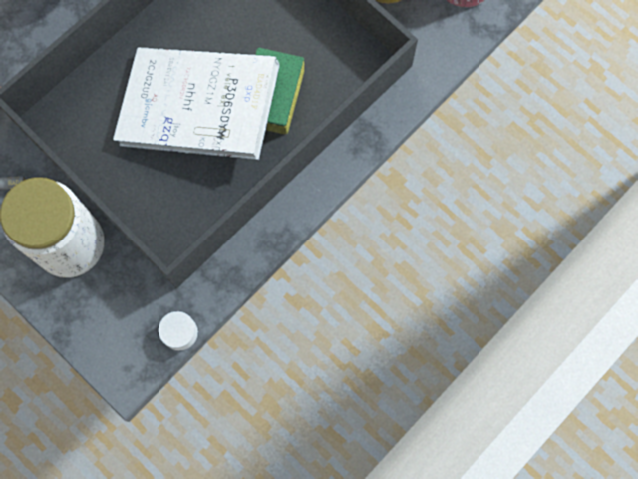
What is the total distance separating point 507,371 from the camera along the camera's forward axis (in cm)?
81.7

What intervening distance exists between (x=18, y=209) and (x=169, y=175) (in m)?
0.209

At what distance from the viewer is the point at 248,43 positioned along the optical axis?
3.915 feet

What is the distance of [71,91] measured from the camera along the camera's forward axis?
1.178 meters

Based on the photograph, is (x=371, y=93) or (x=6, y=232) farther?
(x=371, y=93)

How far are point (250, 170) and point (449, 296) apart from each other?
761mm

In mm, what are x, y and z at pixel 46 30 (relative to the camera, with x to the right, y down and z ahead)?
(-344, -264, 1202)

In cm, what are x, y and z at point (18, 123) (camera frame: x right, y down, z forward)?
(-34.4, -13.3, 109.1)

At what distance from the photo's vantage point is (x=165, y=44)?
1193mm

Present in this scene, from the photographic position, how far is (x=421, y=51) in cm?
119.3

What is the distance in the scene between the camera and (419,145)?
1.885 m

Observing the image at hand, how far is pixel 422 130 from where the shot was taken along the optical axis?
1893 millimetres

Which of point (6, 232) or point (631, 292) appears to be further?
point (6, 232)

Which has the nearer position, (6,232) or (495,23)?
(6,232)

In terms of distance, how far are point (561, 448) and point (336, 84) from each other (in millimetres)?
906

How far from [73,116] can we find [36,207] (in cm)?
20.9

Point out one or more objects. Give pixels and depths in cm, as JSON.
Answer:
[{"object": "book", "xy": [197, 102], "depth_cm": 112.9}, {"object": "cap", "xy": [177, 330], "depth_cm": 108.0}]

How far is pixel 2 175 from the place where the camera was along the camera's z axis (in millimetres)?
1155
